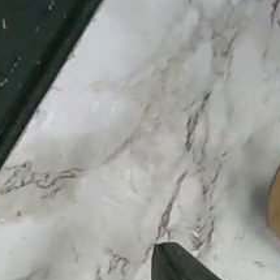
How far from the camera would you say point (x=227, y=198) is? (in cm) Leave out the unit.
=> 25.4
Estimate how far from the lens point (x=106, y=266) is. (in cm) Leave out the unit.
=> 23.5
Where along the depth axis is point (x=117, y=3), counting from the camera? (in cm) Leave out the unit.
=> 24.9
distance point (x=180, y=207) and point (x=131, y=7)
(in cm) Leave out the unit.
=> 9.8
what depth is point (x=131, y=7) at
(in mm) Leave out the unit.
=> 251
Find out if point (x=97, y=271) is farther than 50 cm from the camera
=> no
